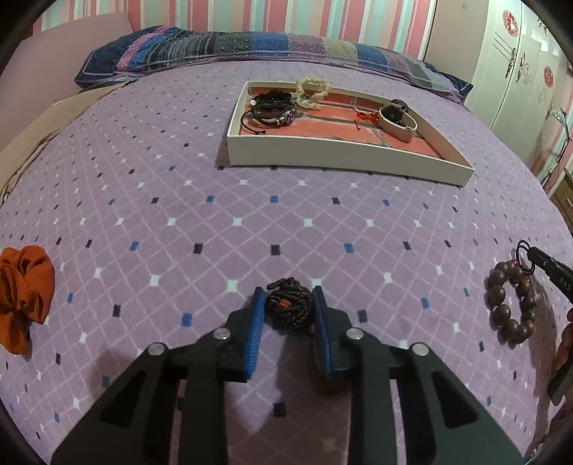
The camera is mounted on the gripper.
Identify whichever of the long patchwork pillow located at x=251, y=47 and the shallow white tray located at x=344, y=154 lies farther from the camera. long patchwork pillow
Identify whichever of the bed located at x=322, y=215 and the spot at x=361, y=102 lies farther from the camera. spot at x=361, y=102
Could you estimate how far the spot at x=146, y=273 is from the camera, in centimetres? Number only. 12.7
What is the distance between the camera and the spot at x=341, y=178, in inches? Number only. 8.4
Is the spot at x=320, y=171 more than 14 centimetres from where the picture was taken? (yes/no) Yes.
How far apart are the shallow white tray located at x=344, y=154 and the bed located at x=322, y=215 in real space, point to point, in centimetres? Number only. 7.9
